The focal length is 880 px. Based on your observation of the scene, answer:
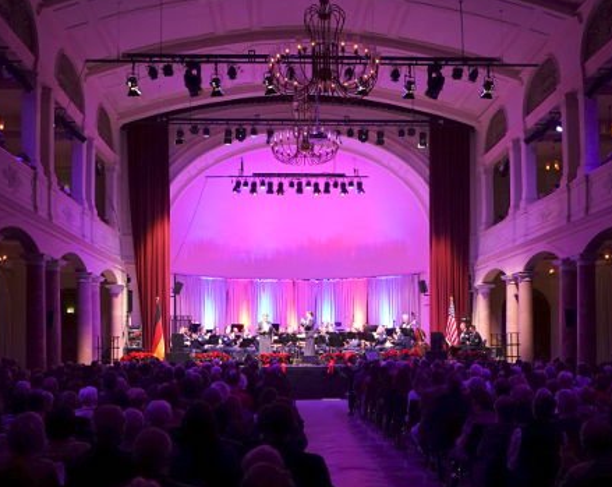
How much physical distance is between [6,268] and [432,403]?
18.4 meters

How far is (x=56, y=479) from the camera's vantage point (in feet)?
14.1

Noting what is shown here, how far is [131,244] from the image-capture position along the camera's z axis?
27532 mm

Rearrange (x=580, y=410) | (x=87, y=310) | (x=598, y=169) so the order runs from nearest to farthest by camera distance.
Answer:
(x=580, y=410)
(x=598, y=169)
(x=87, y=310)

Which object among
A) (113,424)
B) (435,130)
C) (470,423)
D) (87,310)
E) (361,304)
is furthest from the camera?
(361,304)

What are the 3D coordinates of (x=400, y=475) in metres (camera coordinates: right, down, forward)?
(1.11, 2.71, 10.20)

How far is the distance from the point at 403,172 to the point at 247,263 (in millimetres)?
7743

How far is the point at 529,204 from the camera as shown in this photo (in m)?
22.3

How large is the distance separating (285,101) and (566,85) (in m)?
10.3

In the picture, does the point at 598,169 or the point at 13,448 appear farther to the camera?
the point at 598,169

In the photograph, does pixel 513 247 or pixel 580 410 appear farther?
pixel 513 247

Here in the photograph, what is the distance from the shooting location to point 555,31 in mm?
19890

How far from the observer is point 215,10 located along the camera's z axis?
67.8ft

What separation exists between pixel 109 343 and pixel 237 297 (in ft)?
29.1

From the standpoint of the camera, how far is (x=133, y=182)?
27.5m

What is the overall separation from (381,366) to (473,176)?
14414 mm

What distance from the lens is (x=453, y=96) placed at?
86.4 ft

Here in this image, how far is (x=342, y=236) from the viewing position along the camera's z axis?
3479cm

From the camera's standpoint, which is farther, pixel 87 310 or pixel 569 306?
pixel 87 310

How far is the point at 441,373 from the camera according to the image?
38.1 ft

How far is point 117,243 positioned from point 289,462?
22.2m

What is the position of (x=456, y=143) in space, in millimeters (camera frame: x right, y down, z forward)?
(4776, -3173, 27947)

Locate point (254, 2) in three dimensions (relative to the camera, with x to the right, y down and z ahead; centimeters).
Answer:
(-118, -552, 2042)
